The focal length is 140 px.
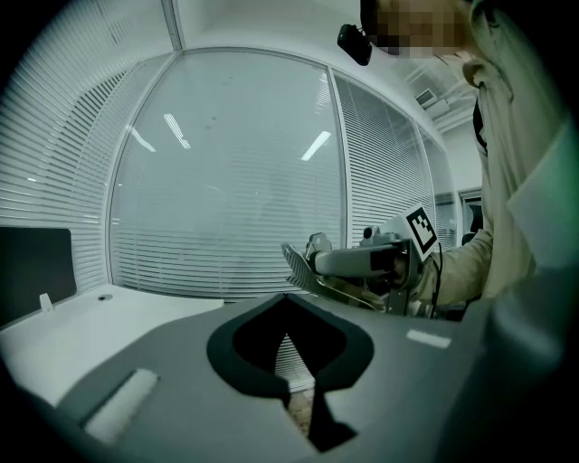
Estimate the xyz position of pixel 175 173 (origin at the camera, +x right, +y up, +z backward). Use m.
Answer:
(-0.482, 0.245, -0.454)

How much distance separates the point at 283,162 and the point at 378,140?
0.776m

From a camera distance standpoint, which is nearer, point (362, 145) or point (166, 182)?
point (166, 182)

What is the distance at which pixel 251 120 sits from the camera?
1.795 feet

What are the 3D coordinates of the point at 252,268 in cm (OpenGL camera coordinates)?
(-15.0, -15.2, -53.4)

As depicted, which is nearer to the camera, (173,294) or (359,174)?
(173,294)

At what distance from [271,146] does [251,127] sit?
14.3cm

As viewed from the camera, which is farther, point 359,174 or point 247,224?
point 359,174

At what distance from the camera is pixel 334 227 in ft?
2.092

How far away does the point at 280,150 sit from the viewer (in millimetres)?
581

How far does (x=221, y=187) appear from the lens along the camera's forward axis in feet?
1.674

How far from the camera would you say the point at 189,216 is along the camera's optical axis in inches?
18.69

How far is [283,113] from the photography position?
59.1 cm

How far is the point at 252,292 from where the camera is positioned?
0.527 m

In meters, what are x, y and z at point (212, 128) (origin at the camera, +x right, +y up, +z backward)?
(-0.361, 0.475, -0.496)

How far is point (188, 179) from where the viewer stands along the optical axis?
472 mm

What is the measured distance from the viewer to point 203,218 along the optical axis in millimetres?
490

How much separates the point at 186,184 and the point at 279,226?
43.1 centimetres

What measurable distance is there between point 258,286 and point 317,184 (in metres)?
0.525

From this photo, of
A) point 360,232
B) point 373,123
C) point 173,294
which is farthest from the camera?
point 373,123

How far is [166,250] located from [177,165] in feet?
1.190

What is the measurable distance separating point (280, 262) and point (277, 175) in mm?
377

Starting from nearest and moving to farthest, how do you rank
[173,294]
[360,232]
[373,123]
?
[173,294], [360,232], [373,123]
